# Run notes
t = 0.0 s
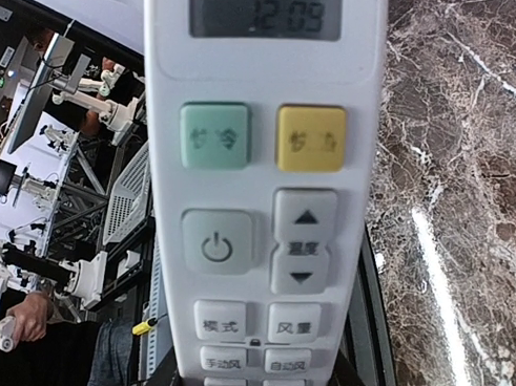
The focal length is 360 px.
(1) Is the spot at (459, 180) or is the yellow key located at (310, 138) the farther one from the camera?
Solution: the spot at (459, 180)
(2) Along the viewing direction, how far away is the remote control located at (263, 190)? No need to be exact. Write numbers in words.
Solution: fifty-five millimetres
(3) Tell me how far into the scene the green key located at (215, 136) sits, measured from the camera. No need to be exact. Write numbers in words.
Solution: fifty-two millimetres
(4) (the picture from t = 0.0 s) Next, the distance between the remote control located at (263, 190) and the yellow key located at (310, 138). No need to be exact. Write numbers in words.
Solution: eleven millimetres
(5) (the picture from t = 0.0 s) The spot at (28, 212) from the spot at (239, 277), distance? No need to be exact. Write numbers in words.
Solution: three thousand five hundred fifty-eight millimetres
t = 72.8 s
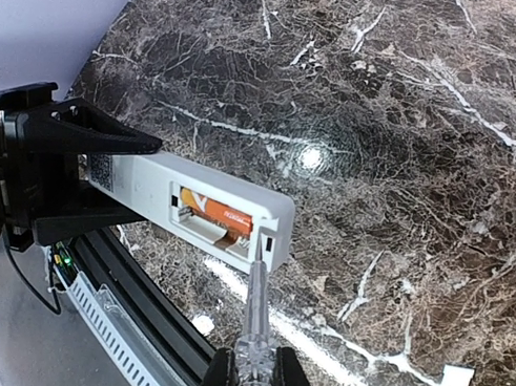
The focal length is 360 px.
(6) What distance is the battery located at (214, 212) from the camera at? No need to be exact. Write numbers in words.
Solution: one hundred sixty-four millimetres
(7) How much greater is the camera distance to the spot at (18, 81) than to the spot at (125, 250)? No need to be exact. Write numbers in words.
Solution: one hundred four millimetres
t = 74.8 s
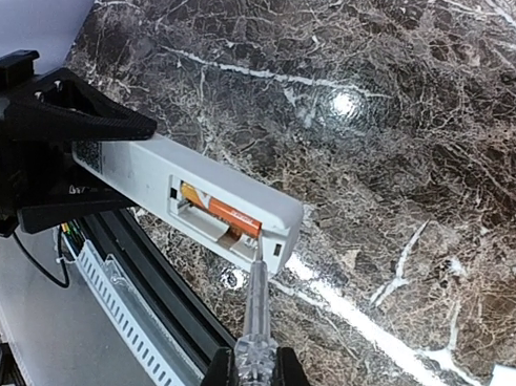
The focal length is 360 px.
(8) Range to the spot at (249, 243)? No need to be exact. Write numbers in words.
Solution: one hundred sixty-one millimetres
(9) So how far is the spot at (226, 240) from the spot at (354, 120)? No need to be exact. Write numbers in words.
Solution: one hundred fifty-eight millimetres
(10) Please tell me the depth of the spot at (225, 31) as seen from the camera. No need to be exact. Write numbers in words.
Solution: three hundred forty-eight millimetres
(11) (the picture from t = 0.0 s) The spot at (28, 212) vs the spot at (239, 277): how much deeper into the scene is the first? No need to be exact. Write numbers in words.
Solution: two thousand eight hundred forty millimetres
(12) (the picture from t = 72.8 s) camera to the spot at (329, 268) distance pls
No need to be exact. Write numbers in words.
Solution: three hundred twenty millimetres
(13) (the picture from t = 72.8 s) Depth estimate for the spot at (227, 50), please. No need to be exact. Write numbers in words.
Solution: four hundred thirty-nine millimetres
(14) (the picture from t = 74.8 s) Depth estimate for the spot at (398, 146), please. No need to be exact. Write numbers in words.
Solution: two hundred forty-nine millimetres
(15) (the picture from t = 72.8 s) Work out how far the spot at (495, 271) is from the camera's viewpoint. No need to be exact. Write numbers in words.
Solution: two hundred fifty-three millimetres
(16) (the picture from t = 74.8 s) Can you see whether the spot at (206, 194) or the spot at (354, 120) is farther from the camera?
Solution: the spot at (354, 120)
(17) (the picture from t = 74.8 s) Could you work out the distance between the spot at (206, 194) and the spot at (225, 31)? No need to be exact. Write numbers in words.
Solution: two hundred fifty-four millimetres
